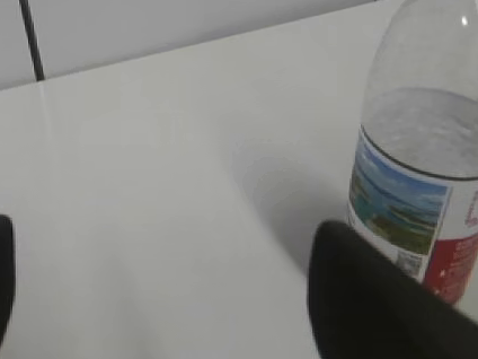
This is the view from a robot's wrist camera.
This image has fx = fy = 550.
Query: To get to the bottle at column 435, row 154, what vertical direction in the photo does the label at column 425, row 221 need to move in?
1. down
2. up
Result: 2.
Query: Could you check whether the gripper is right or left of the bottle at column 435, row 154 in this image?
1. left
2. right
Result: 1.
Query: Is the robot hand farther left than the label at column 425, row 221?
1. Yes
2. No
Result: 1.
